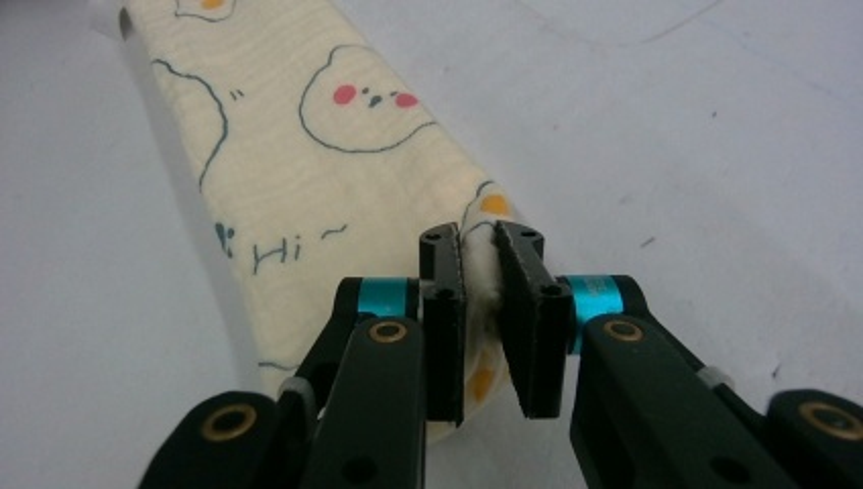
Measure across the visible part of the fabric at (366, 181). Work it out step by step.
Actual size ≈ 7.3 cm
Edge pixels: (219, 238), (457, 147)
Size in the image = √((457 - 219)² + (238 - 147)²) = 255 px
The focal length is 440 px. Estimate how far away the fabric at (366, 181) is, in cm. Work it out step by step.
Distance = focal length × actual size / size in the image = 440 × 7.3 / 255 = 12.6 cm
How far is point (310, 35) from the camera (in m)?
0.171
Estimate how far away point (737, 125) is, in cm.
13.5
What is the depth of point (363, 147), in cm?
13.5
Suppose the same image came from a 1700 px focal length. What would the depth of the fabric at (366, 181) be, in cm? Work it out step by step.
Distance = focal length × actual size / size in the image = 1700 × 7.3 / 255 = 48.7 cm
